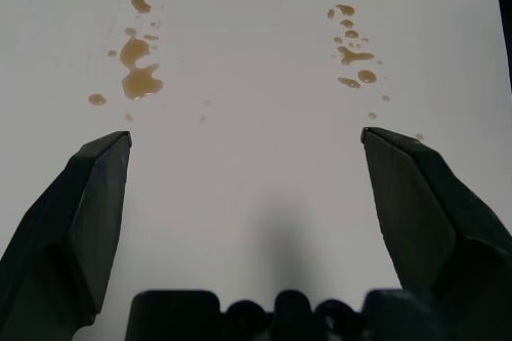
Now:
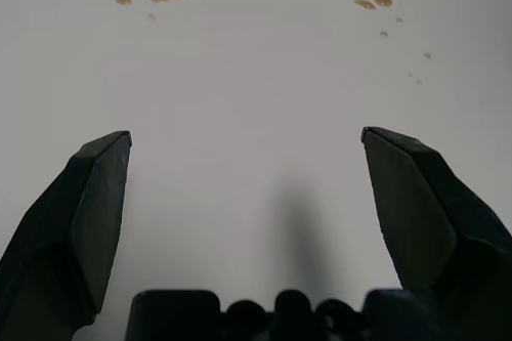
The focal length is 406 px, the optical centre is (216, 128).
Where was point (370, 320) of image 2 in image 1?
on the gripper
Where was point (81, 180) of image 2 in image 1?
on the gripper
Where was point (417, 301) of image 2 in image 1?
on the gripper
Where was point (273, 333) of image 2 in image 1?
on the gripper
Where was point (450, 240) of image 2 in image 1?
on the gripper
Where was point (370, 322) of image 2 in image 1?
on the gripper
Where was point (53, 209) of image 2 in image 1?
on the gripper
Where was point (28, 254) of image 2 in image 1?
on the gripper
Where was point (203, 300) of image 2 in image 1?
on the gripper
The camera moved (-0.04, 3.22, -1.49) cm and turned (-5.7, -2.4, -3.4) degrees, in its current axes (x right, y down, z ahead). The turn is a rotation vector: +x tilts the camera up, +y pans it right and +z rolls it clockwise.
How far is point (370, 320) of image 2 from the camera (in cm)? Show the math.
In image 1: it moves with the camera, so can't triangulate
Depth by eye ≈ 6.2 cm
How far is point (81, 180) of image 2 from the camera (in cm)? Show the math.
In image 1: it moves with the camera, so can't triangulate
Depth by eye ≈ 9.0 cm
